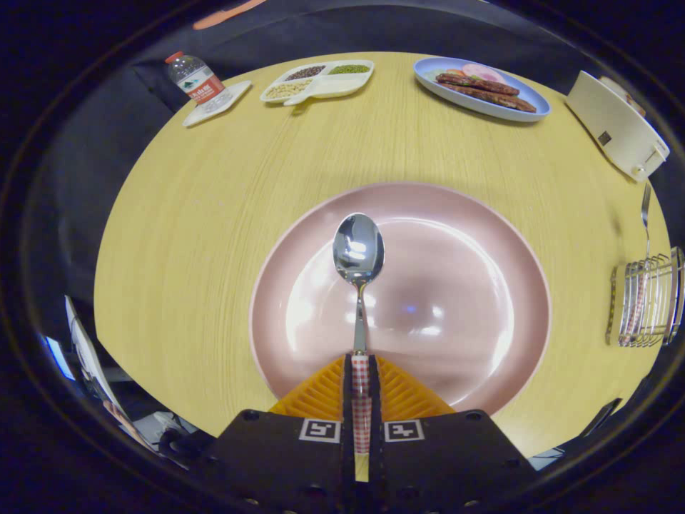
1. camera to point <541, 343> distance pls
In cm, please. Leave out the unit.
10
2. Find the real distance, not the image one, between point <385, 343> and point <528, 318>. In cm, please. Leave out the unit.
11
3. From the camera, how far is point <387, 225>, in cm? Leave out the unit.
16
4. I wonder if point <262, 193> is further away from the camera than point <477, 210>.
Yes.
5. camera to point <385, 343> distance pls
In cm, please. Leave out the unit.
15
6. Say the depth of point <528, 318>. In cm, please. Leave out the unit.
12
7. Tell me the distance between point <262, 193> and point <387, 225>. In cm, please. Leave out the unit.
13
